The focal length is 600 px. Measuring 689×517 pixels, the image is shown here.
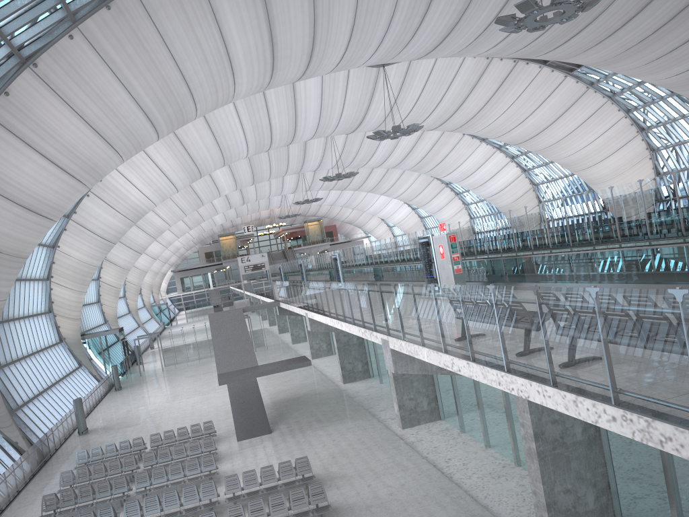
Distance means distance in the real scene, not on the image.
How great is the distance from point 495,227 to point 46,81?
55.0ft

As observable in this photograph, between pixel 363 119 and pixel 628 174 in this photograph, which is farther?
pixel 628 174

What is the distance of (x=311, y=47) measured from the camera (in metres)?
27.8

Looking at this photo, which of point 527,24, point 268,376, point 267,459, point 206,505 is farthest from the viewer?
point 268,376

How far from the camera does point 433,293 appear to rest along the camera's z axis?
8.99 metres

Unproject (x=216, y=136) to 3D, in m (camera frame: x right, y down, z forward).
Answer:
(-9.02, -8.60, 42.23)

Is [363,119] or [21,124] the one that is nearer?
[21,124]

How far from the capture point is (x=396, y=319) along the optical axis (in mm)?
11057

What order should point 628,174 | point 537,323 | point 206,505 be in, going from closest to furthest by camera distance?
point 537,323, point 206,505, point 628,174

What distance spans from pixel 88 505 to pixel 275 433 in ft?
25.5

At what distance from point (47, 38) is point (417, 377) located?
17733 mm

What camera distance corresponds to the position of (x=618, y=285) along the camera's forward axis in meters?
11.9

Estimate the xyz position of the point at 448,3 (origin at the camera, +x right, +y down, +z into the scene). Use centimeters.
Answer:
(485, -1191, 2783)

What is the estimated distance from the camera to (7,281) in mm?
26425

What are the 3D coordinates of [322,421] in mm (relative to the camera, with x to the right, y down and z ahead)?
(-920, 6836, 25101)

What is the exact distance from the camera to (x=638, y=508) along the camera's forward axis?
1212 cm

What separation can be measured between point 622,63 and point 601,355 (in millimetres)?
36512

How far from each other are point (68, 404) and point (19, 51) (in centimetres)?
2271

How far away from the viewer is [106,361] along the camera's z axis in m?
47.7

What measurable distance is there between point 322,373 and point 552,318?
3084cm

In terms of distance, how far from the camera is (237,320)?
2843cm

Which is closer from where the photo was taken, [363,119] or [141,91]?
[141,91]

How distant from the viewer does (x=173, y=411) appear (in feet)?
106
